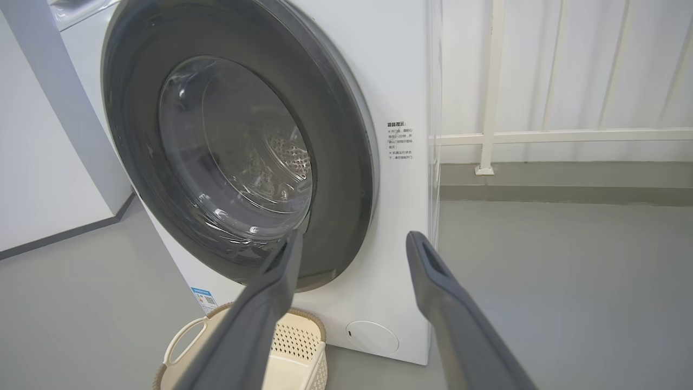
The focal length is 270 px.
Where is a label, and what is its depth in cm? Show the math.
Pixel: (400, 133)
Opposite edges: (400, 121), (400, 160)
Apparent span = 160 − 121 = 39 px
Real span ≈ 4.7 cm
Distance = focal length × real span ÷ apparent span = 270 × 4.7 ÷ 39 = 32.5 cm
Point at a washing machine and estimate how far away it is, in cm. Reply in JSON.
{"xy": [261, 96], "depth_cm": 37.7}
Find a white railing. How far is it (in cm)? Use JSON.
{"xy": [484, 138], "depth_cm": 107.4}
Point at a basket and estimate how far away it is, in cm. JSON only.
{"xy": [296, 363], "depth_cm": 57.8}
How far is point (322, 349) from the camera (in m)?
0.456
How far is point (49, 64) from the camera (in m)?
1.142
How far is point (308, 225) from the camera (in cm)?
39.3
